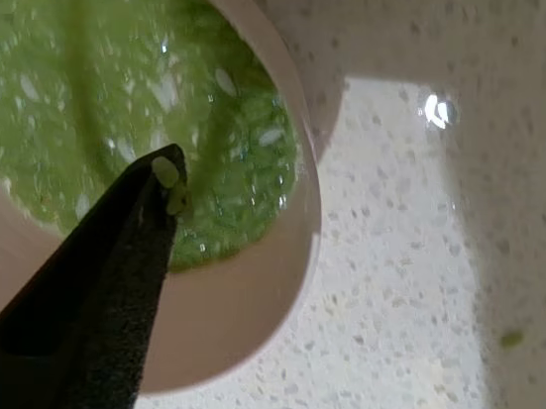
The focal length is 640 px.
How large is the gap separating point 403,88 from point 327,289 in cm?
6.6

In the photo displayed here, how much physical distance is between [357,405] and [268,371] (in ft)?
0.104

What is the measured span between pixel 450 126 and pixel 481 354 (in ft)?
0.247

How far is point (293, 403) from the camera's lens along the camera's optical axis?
214 millimetres

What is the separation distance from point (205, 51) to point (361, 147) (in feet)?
0.149

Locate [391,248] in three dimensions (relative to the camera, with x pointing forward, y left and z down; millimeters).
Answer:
(177, -34, 12)

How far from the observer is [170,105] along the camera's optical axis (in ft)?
0.551

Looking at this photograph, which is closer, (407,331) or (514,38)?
(514,38)

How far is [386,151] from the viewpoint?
0.537ft

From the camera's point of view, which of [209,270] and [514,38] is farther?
[209,270]

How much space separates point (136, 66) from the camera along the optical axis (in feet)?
0.544

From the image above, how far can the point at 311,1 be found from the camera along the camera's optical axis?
0.150m

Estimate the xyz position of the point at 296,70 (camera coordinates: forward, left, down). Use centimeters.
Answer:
(15.8, -0.6, -3.3)

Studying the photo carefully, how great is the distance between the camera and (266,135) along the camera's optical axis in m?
0.164

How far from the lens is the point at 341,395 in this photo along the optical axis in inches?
8.22

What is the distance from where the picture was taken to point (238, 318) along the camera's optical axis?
17.5cm

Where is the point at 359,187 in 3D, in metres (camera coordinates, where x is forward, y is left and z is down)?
(0.171, -0.023, -0.005)

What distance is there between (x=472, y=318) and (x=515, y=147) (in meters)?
0.056

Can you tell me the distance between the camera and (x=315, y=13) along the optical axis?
0.495ft

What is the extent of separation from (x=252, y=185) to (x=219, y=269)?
0.029 m
